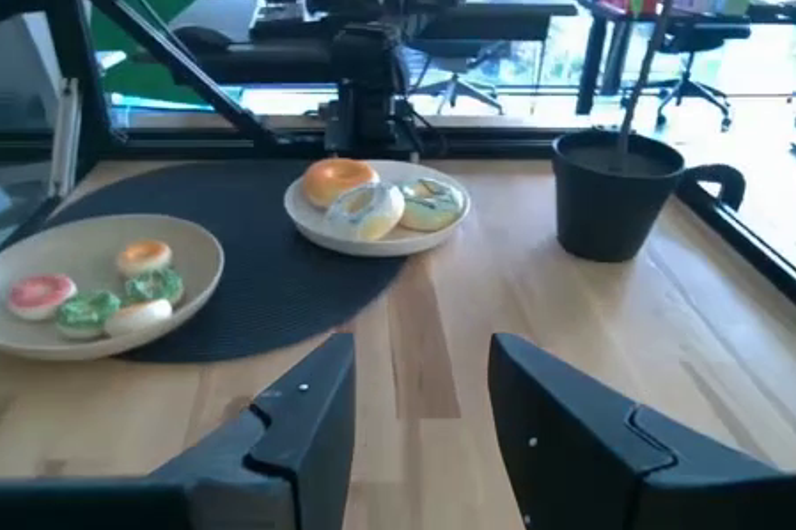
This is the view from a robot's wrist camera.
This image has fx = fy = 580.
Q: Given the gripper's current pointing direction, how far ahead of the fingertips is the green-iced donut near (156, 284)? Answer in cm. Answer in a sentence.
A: The gripper's remaining advance to be level with the green-iced donut near (156, 284) is 33.8 centimeters.
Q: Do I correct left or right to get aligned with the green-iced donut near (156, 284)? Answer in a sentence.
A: Measured against the claw, the green-iced donut near (156, 284) lies left.
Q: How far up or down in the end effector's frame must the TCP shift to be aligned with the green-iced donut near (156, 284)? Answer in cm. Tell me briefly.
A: Move the gripper 13.0 centimeters down.
